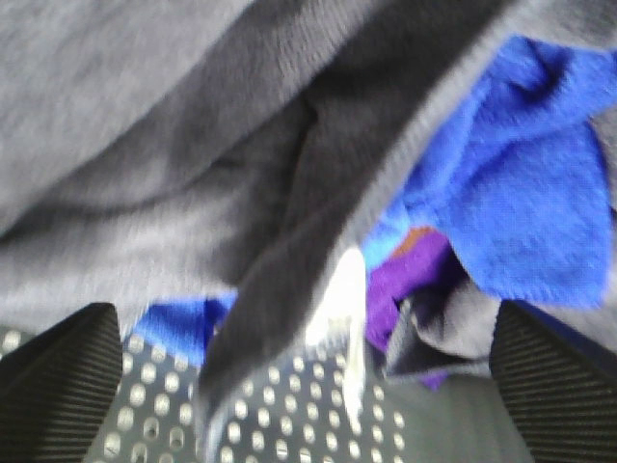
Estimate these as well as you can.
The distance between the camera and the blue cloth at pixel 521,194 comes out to 14 centimetres.
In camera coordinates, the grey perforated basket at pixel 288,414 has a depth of 21 centimetres.
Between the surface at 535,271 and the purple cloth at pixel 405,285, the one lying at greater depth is the purple cloth at pixel 405,285.
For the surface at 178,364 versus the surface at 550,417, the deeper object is the surface at 178,364.
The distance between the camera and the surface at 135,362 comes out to 20 centimetres.
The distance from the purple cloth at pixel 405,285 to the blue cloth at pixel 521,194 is 8 centimetres.
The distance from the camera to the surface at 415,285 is 21 centimetres.
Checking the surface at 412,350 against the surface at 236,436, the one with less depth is the surface at 236,436.
